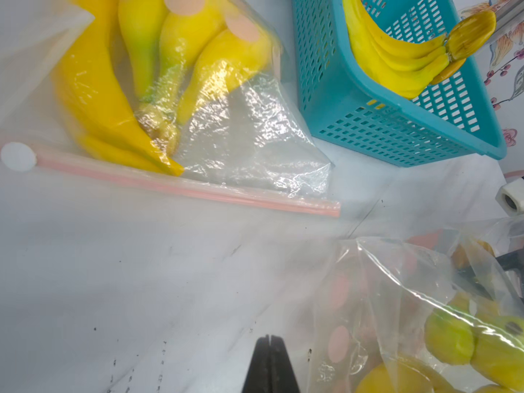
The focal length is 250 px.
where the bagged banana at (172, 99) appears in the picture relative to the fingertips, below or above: above
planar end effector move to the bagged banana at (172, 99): 65 millimeters to the left and 77 millimeters up
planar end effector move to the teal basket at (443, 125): 160 millimeters to the right and 53 millimeters up
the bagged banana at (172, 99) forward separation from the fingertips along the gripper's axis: 116 millimeters
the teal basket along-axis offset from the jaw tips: 176 millimeters
